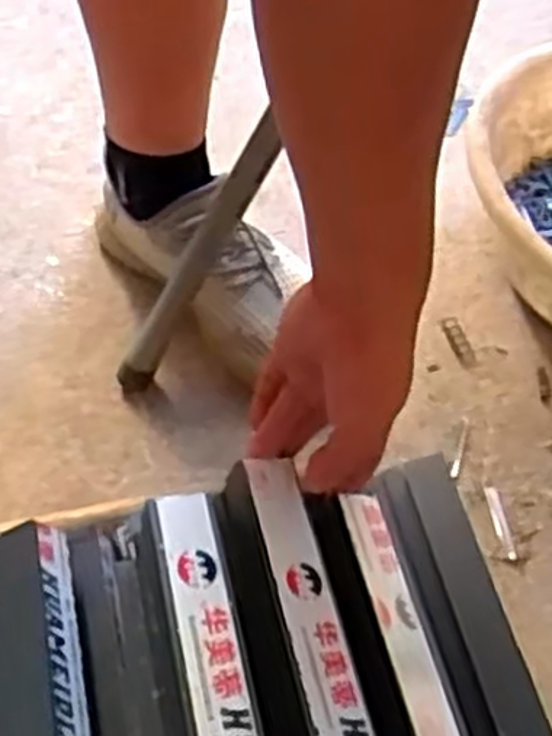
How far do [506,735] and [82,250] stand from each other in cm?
54.4

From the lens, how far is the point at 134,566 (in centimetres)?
66.9

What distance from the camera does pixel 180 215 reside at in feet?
2.663

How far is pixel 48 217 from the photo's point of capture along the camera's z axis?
3.151 feet

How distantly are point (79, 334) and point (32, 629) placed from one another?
31.9 cm

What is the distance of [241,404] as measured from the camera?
0.846 meters

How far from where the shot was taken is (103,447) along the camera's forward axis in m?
0.817

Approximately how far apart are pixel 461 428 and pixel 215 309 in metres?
0.230

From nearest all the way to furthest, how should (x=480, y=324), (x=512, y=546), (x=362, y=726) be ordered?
(x=362, y=726) < (x=512, y=546) < (x=480, y=324)

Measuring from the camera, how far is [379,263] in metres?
0.543

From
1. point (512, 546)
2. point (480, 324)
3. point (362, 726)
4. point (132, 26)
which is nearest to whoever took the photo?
point (362, 726)

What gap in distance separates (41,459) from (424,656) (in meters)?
0.340

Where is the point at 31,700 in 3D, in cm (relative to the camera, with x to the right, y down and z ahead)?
(-13.6, 18.3, 60.4)

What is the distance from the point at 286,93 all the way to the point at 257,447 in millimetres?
273

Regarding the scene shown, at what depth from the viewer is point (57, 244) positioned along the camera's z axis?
0.939 meters

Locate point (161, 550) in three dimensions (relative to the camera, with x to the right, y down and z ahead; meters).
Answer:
(-0.066, 0.106, 0.621)

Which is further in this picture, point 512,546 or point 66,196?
point 66,196

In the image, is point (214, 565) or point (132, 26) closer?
point (214, 565)

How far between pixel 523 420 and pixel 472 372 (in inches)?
2.50

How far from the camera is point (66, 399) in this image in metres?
0.845

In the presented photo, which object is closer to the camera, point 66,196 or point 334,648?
point 334,648

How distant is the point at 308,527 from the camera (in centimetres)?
66.0

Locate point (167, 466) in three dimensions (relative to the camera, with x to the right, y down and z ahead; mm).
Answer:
(-84, 75, 817)
